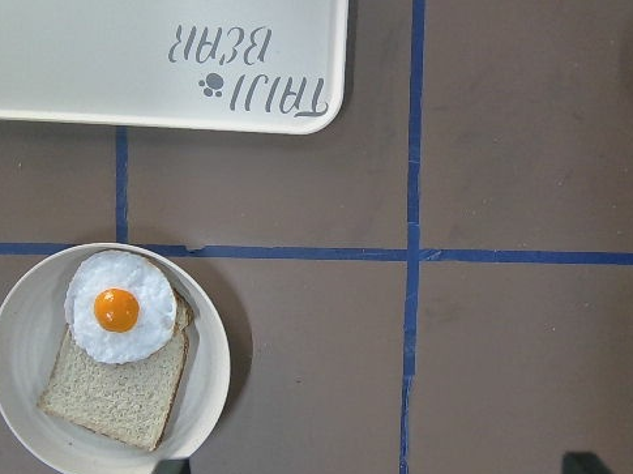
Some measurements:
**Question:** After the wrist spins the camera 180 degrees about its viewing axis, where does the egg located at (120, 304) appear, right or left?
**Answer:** Right

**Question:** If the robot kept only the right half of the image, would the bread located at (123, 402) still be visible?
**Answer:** No

